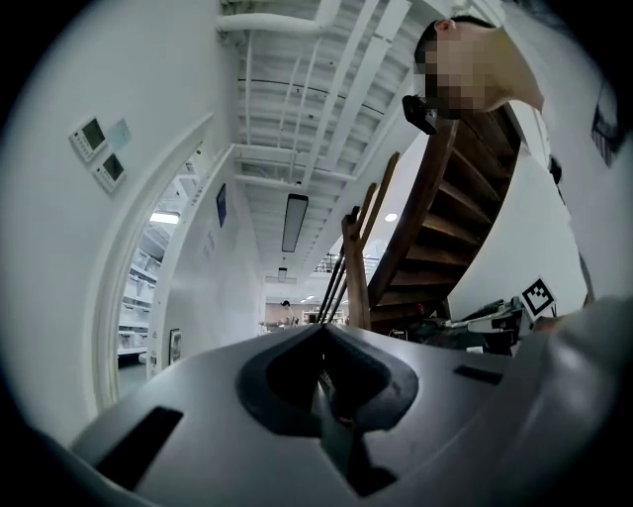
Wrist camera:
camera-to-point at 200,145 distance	57.5 cm
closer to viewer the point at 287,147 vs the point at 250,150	the point at 250,150
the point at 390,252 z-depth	114.9 cm
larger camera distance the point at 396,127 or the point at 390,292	the point at 390,292
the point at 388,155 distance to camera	103.0 cm
